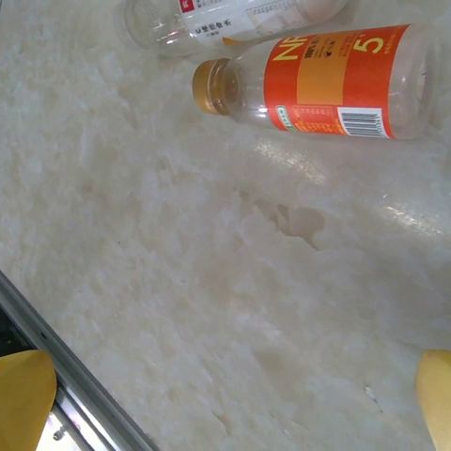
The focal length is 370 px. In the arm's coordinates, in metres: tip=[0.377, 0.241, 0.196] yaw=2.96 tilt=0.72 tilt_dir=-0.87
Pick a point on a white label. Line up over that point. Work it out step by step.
White label: at (224, 17)
Where the gripper would land: (387, 276)
Error right in the image ≈ -0.094 m
Error up in the image ≈ 0.177 m
Image right, in the arm's axes = (cos(yaw), sin(yaw)) = (cos(2.96), sin(2.96)) = (-0.984, 0.181)
Image up, in the arm's axes = (-sin(yaw), cos(yaw)) = (-0.181, -0.984)
Move = error right * image right + error up * image up = -0.094 * (-0.984, 0.181) + 0.177 * (-0.181, -0.984) = (0.060, -0.191) m
Goal = tip + move = (0.377, 0.241) + (0.060, -0.191) = (0.437, 0.050) m
Distance to move = sqrt(0.060^2 + (-0.191)^2) = 0.200 m
Already lined up (within 0.02 m)? 0.200 >= 0.02, so no
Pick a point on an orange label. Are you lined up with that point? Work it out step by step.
Orange label: at (336, 80)
Where the gripper would land: (387, 276)
Error right in the image ≈ -0.011 m
Error up in the image ≈ 0.112 m
Image right, in the arm's axes = (cos(yaw), sin(yaw)) = (cos(2.96), sin(2.96)) = (-0.984, 0.181)
Image up, in the arm's axes = (-sin(yaw), cos(yaw)) = (-0.181, -0.984)
Move = error right * image right + error up * image up = -0.011 * (-0.984, 0.181) + 0.112 * (-0.181, -0.984) = (-0.009, -0.112) m
Goal = tip + move = (0.377, 0.241) + (-0.009, -0.112) = (0.368, 0.129) m
Distance to move = sqrt((-0.009)^2 + (-0.112)^2) = 0.112 m
Lined up (within 0.02 m)? 0.112 >= 0.02, so no
